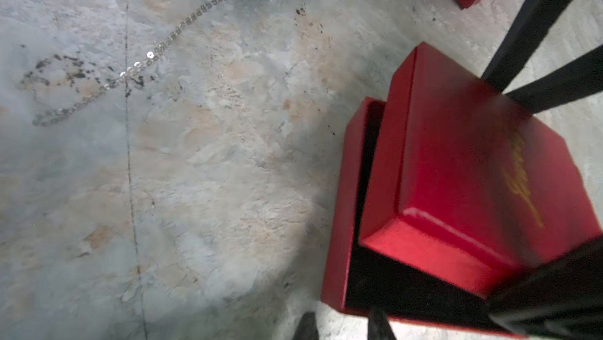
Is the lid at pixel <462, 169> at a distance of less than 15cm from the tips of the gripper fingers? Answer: yep
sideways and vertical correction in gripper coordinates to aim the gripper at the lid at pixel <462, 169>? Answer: right: 3.8cm, up: 4.8cm
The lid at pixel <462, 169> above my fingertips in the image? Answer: yep
